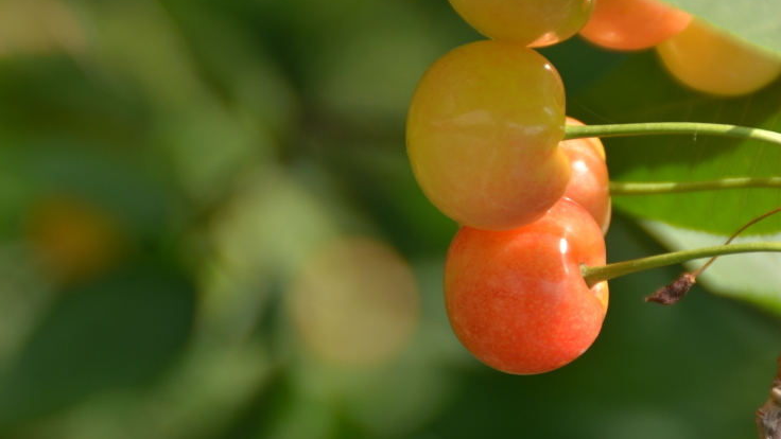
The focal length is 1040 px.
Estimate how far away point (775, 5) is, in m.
0.087
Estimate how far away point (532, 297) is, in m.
0.117
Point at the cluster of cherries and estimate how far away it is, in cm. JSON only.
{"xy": [530, 153], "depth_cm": 10.9}
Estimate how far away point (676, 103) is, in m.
0.148
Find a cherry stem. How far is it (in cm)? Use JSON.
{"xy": [716, 129], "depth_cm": 11.1}
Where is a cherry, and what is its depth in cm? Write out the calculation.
Location: (490, 134)
Edge pixels: (480, 40), (499, 227)
Size in the image = sqrt((499 - 480)^2 + (227 - 40)^2) = 188 px
Actual size ≈ 2.0 cm
Distance from the camera = focal length * actual size / size in the image = 1040 * 2.0 / 188 = 11.1 cm
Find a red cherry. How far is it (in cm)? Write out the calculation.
Location: (526, 292)
Edge pixels: (465, 346), (597, 226)
Size in the image = sqrt((597 - 465)^2 + (346 - 226)^2) = 178 px
Actual size ≈ 2.0 cm
Distance from the camera = focal length * actual size / size in the image = 1040 * 2.0 / 178 = 11.7 cm
